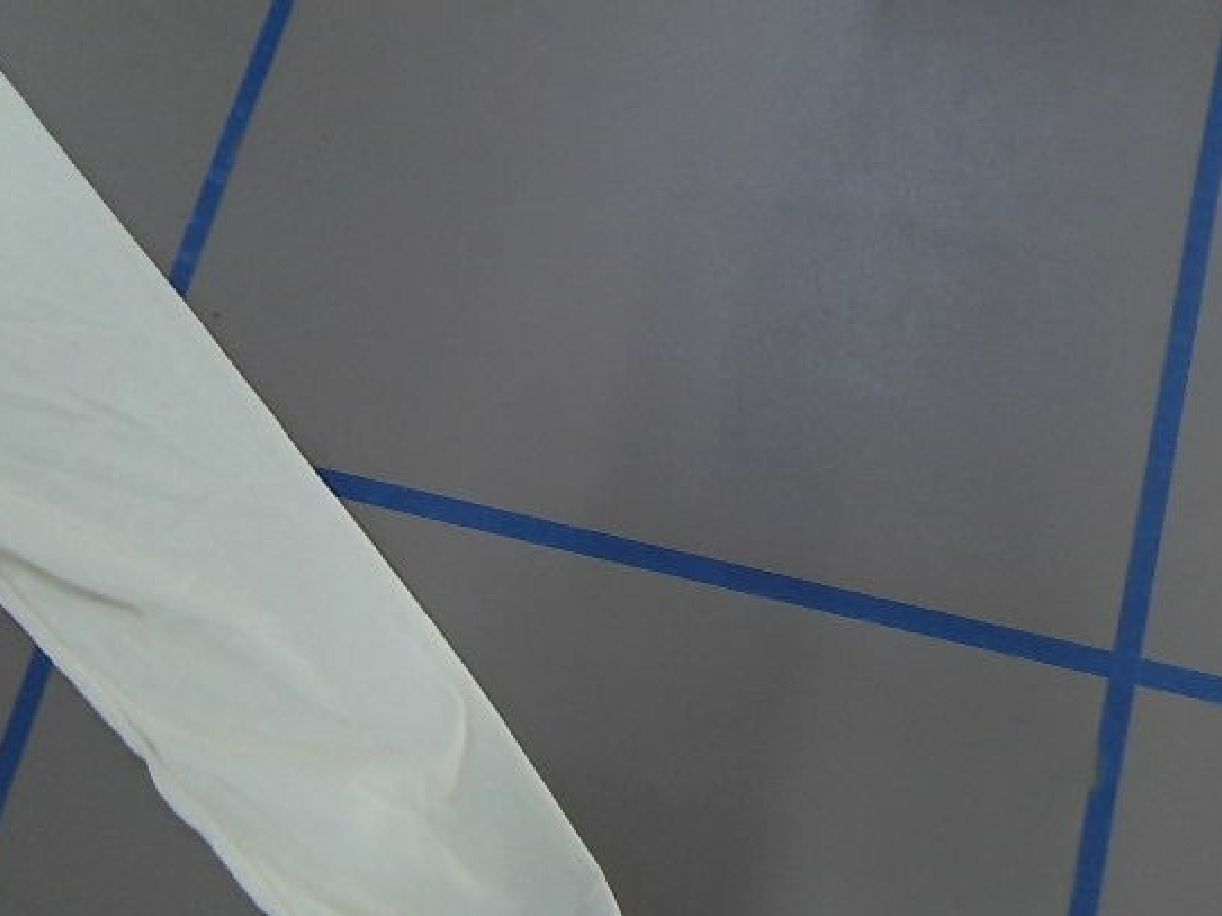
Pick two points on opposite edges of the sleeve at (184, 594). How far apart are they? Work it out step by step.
True span ≈ 12.2 cm
Opposite edges: (72, 682), (325, 486)
Span in pixels = sqrt((325 - 72)^2 + (682 - 486)^2) = 320 px
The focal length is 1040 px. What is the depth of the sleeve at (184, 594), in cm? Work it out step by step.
Depth = focal length * true span / span in pixels = 1040 * 12.2 / 320 = 39.6 cm
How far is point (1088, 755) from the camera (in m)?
0.38
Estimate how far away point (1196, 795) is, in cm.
37.1
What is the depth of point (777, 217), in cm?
42.2
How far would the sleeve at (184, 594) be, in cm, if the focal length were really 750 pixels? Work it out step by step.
Depth = focal length * true span / span in pixels = 750 * 12.2 / 320 = 28.6 cm
